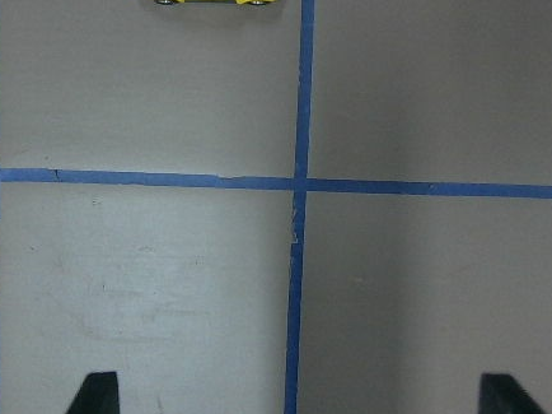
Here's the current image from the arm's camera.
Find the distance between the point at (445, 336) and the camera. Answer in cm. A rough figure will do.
It's about 48 cm away.
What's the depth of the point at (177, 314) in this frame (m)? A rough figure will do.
Approximately 0.47 m.
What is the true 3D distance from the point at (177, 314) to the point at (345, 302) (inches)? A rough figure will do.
~5 in
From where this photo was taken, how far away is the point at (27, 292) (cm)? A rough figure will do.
47 cm, roughly.
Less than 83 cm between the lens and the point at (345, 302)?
Yes
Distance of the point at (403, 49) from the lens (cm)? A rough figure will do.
45 cm.
